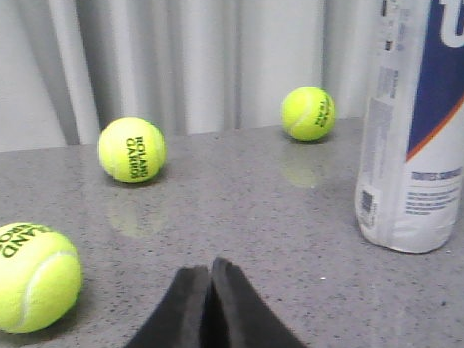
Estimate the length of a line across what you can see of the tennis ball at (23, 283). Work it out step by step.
Physical size ~ 6.5 cm
Endpoints: (23, 223), (23, 332)
Size in pixels = 332 - 223 = 109 px
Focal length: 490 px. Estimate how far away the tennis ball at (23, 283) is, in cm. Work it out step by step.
Distance from the camera = focal length * physical size / size in pixels = 490 * 6.5 / 109 = 29.2 cm
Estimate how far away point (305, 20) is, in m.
0.62
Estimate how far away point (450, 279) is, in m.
0.35
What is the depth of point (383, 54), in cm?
32.7
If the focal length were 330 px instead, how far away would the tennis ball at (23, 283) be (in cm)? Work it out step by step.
Distance from the camera = focal length * physical size / size in pixels = 330 * 6.5 / 109 = 19.7 cm
